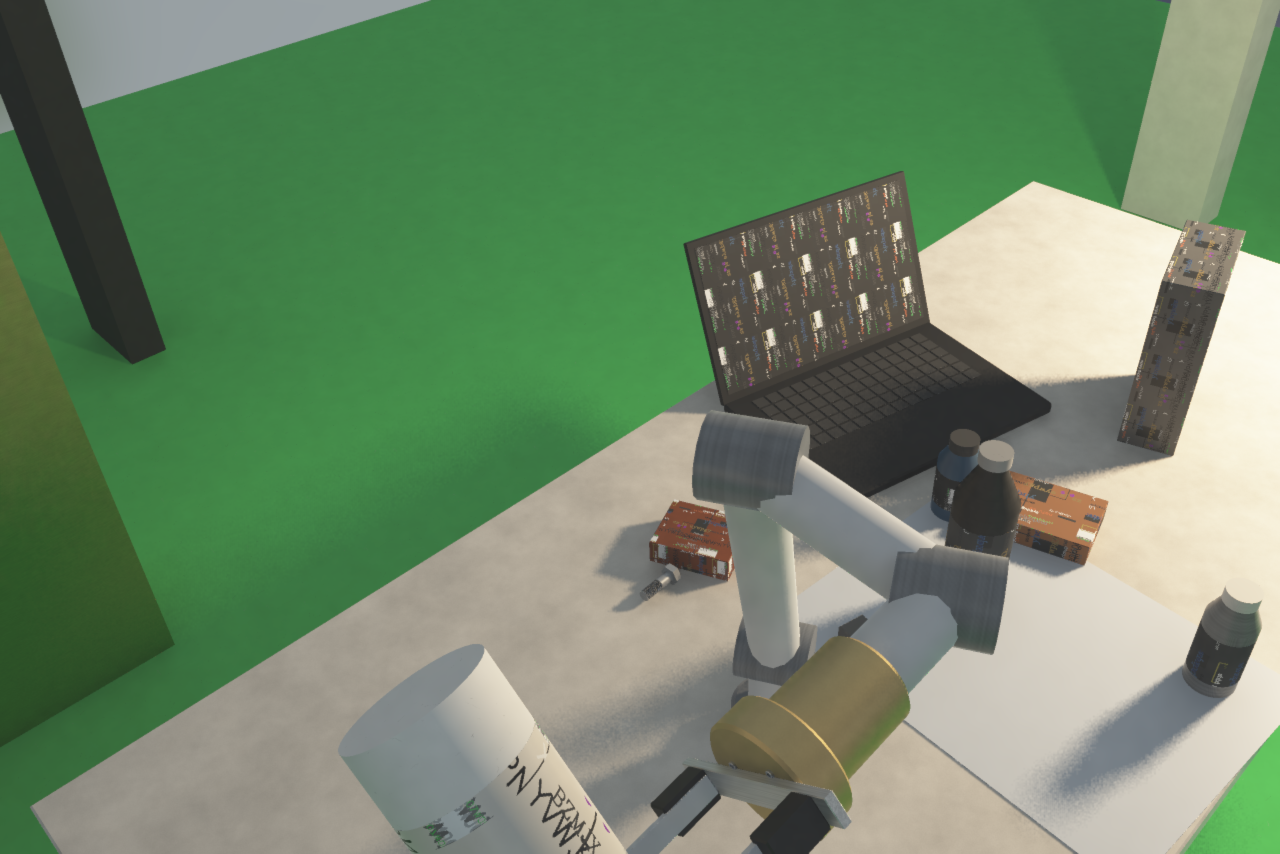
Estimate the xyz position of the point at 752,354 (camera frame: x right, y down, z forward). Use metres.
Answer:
(0.135, -0.087, 1.392)

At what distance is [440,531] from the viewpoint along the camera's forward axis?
260.9cm

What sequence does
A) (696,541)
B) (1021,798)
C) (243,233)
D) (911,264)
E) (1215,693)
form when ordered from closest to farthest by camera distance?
(1021,798) < (1215,693) < (696,541) < (911,264) < (243,233)

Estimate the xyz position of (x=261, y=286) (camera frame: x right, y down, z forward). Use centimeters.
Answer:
(-114.1, -42.4, 349.1)

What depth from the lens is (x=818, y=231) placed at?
1.408m

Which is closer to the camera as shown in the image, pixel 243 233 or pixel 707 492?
pixel 707 492

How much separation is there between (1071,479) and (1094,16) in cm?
447.1

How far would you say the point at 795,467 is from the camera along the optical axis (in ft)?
2.183

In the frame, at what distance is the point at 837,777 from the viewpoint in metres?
0.562

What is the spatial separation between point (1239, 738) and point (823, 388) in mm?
590

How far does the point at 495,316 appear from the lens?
3.311 m

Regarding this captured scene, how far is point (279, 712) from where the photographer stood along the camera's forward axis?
1062 millimetres

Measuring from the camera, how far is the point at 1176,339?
1221 millimetres

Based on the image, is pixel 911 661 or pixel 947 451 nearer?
pixel 911 661

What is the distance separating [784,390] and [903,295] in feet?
0.723

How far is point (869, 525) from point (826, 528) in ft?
0.079

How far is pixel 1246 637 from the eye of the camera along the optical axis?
986 millimetres
